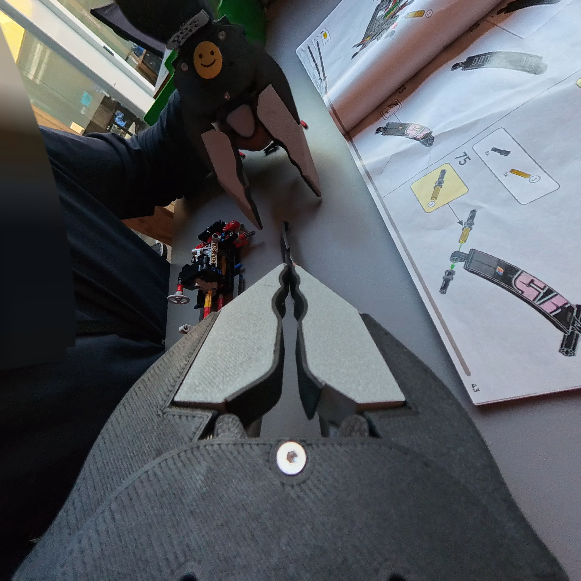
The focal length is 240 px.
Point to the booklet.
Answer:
(471,157)

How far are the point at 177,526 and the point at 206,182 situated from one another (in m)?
0.50

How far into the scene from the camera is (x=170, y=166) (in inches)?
15.41

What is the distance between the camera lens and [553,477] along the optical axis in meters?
0.10

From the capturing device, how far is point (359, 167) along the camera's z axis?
222mm

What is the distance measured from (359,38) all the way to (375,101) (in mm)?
99

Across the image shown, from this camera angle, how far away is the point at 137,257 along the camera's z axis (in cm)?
38.1

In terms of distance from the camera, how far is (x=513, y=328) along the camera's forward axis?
0.12 m

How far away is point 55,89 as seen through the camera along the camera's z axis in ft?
11.10

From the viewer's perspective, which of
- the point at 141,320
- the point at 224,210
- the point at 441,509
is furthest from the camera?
the point at 224,210

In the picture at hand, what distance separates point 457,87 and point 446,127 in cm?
3.6

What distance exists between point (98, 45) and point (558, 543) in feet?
19.41

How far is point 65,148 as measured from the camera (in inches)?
12.91

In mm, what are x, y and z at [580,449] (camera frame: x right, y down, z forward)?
(121, 66, 101)

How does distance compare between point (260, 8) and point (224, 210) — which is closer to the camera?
point (224, 210)

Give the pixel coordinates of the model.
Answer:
(214, 267)

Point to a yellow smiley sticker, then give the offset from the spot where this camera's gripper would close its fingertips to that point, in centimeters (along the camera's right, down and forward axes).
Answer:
(207,59), offset (-7.0, -18.3, 5.5)

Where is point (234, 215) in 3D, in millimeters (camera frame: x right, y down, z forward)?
(-81, -110, 354)

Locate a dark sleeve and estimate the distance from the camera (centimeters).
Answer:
(126, 163), 37.2 centimeters

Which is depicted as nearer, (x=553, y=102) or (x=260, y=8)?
(x=553, y=102)

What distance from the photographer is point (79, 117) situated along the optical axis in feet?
11.81
